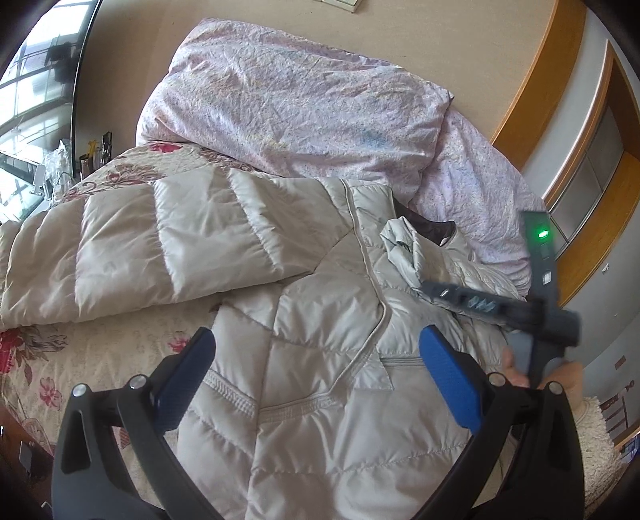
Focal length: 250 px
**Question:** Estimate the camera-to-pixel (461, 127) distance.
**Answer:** Its depth is about 18.3 in.

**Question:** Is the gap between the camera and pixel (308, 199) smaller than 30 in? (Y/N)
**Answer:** Y

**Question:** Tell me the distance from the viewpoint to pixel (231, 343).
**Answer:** The depth is 6.5 in.

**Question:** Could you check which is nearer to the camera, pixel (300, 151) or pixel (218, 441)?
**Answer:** Pixel (218, 441), I think.

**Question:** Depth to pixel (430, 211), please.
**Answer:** Pixel (430, 211) sits about 20.1 in away.

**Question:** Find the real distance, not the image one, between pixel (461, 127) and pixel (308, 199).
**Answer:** Best guess: 17.6 in.

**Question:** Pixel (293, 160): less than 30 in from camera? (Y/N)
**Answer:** Y

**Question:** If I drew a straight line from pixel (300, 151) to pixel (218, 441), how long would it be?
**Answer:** Straight line: 17.1 in.

